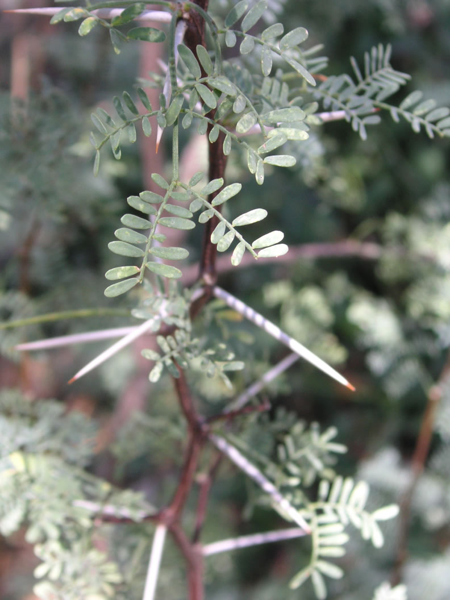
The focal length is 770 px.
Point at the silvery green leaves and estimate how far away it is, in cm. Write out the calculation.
Location: (149, 237)
Opposite edges: (119, 295), (173, 186)
Apparent size = √((173 − 119)² + (295 − 186)²) = 122 px
Actual size ≈ 2.4 cm
Depth = focal length × actual size ÷ apparent size = 770 × 2.4 ÷ 122 = 15.1 cm
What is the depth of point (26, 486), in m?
0.207
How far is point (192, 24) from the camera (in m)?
0.157
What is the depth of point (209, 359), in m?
0.175
